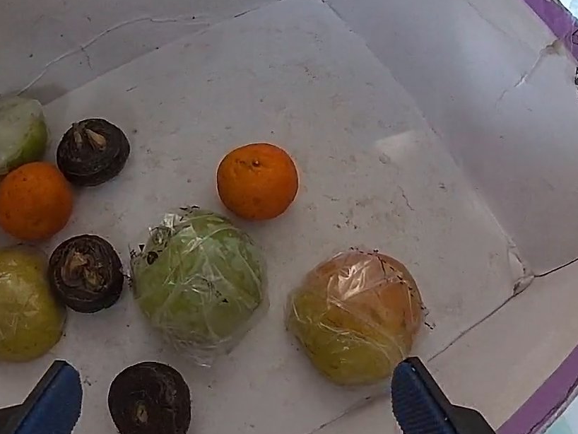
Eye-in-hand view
A straight line from the plastic-wrapped yellow-green fruit at (x=13, y=319) to the orange at (x=256, y=178) would be 13.5 cm long.
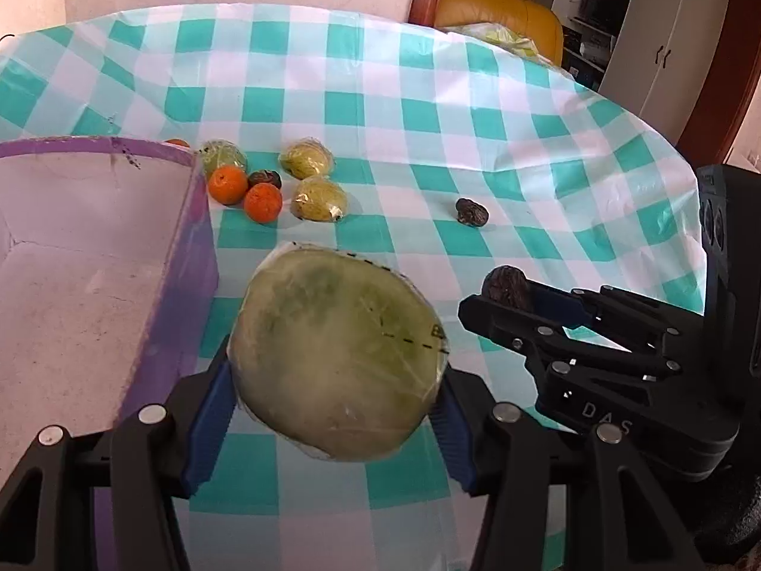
A straight line from the dark fruit at (x=470, y=212) to the orange at (x=264, y=201) would be 22.4 cm long.
